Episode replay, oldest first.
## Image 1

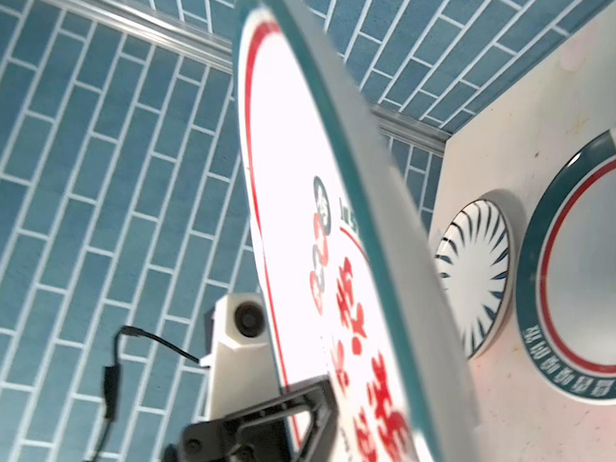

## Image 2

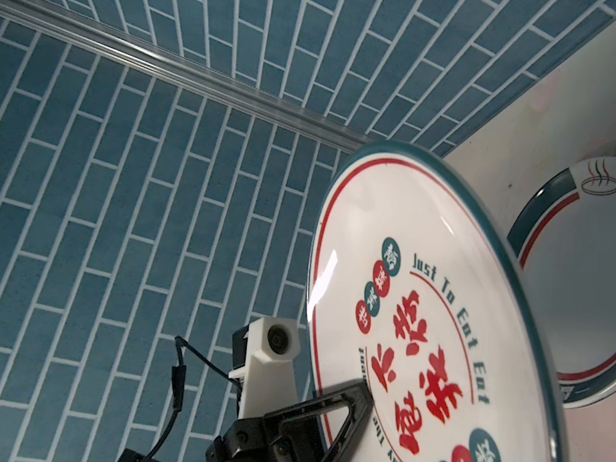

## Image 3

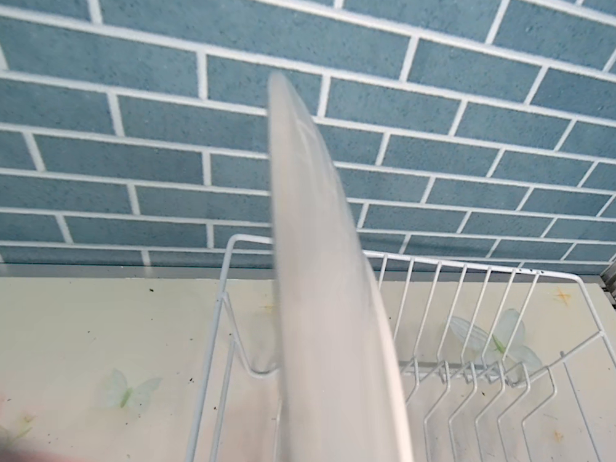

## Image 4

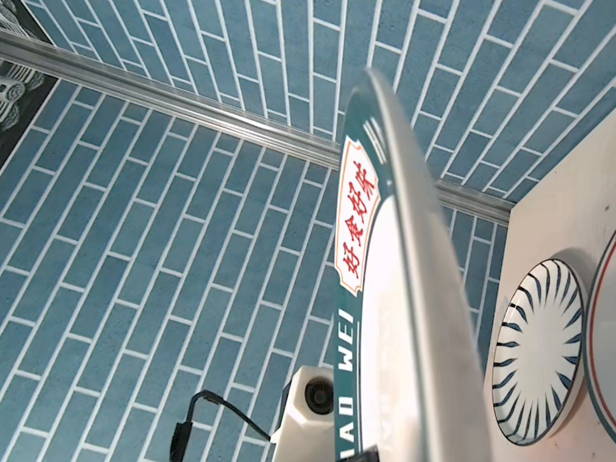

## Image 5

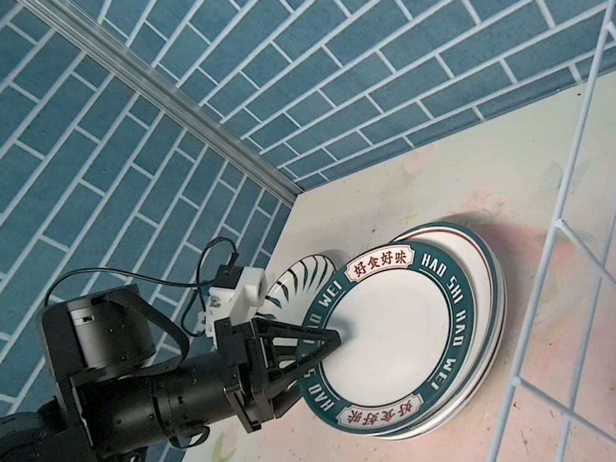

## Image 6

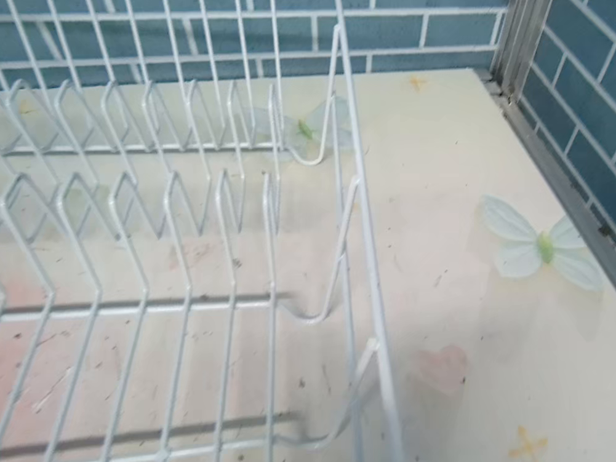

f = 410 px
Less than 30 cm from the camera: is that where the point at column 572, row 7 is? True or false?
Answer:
false
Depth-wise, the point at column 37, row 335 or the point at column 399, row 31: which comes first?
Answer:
the point at column 37, row 335
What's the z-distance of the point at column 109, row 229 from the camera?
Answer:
32.7 cm
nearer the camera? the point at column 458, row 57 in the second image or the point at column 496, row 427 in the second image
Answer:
the point at column 496, row 427 in the second image
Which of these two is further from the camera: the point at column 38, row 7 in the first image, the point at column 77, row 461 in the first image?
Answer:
the point at column 38, row 7 in the first image
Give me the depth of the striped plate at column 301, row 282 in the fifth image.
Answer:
61.5 cm
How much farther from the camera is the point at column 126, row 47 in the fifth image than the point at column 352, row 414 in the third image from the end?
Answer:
56.7 cm
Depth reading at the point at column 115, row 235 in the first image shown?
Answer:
69.0 cm
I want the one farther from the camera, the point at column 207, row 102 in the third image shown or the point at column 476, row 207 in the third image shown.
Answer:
the point at column 476, row 207 in the third image shown
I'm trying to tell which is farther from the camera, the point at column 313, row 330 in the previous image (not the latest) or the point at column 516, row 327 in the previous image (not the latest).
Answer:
the point at column 313, row 330 in the previous image (not the latest)
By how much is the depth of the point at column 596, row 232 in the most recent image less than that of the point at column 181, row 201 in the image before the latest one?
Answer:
40.6 cm
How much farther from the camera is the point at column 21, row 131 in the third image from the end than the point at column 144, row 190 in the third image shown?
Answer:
40.9 cm
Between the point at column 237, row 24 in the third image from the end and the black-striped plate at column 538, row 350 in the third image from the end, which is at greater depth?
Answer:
the point at column 237, row 24 in the third image from the end
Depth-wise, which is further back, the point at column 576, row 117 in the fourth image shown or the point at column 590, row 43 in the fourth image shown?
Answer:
the point at column 576, row 117 in the fourth image shown
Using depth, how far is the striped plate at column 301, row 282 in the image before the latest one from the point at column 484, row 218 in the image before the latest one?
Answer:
29.1 cm
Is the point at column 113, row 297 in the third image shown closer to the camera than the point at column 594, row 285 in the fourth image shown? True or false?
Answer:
false
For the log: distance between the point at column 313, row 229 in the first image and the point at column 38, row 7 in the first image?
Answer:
77.5 cm
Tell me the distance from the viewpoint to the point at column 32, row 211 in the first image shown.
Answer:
68.3 cm
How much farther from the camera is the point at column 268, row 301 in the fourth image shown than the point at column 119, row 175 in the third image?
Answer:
29.8 cm
